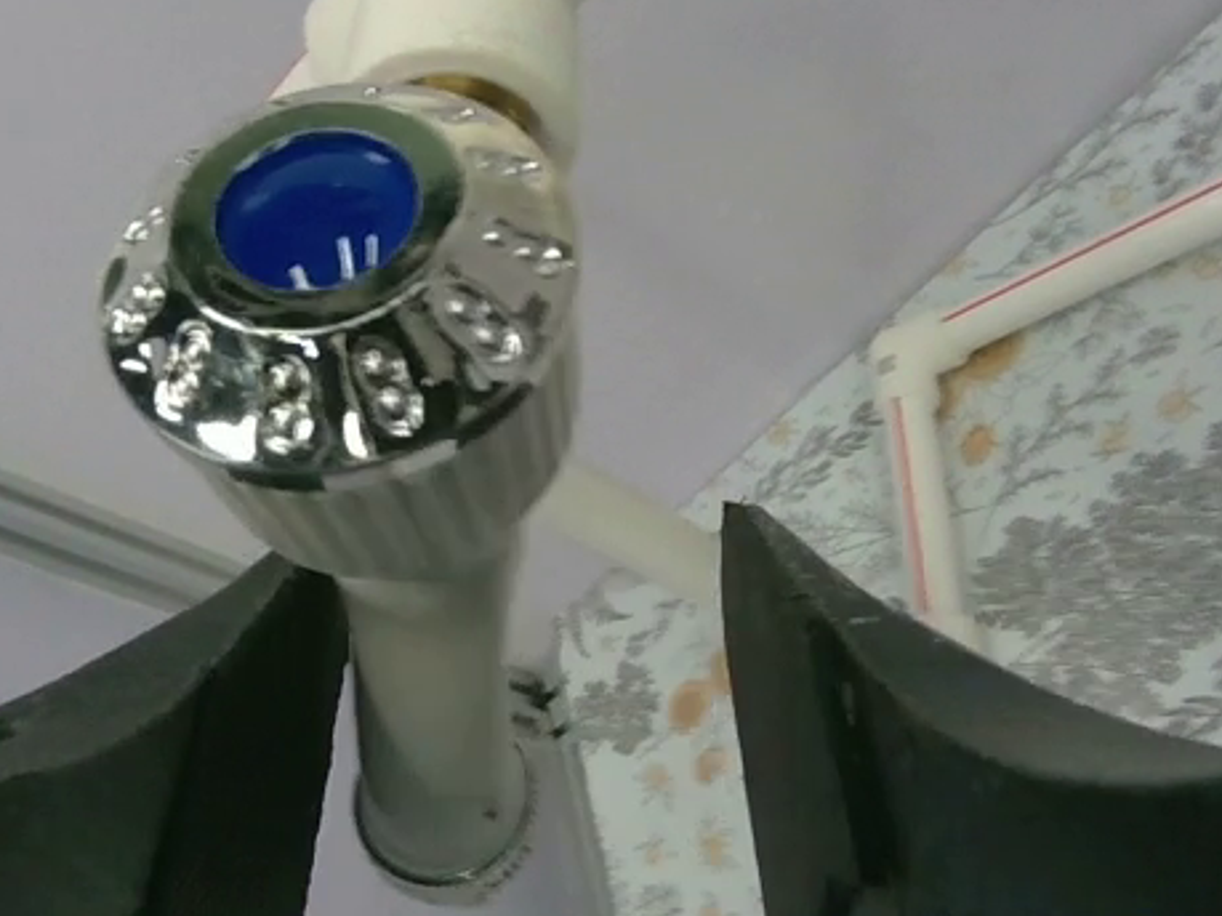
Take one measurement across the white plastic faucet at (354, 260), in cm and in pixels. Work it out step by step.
Actual size ≈ 3.3 cm
Endpoints: (151, 208), (574, 316)
Apparent size = √((574 - 151)² + (316 - 208)²) = 437 px
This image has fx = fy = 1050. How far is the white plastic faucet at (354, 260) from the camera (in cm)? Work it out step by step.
Distance = focal length · actual size / apparent size = 1050 · 3.3 / 437 = 7.9 cm
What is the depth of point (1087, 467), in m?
0.467
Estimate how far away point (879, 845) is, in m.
0.080
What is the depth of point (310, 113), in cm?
8.3
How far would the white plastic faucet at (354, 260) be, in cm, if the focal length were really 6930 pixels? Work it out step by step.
Distance = focal length · actual size / apparent size = 6930 · 3.3 / 437 = 52.3 cm
